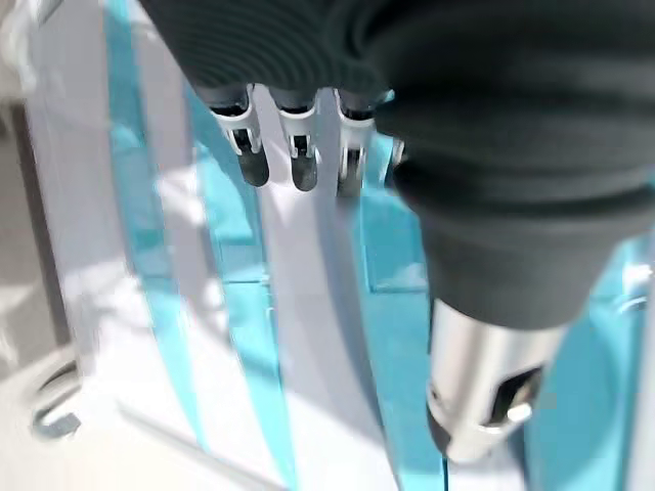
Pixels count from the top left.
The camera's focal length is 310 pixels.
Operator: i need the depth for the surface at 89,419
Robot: Roughly 45.8 centimeters from the viewpoint.
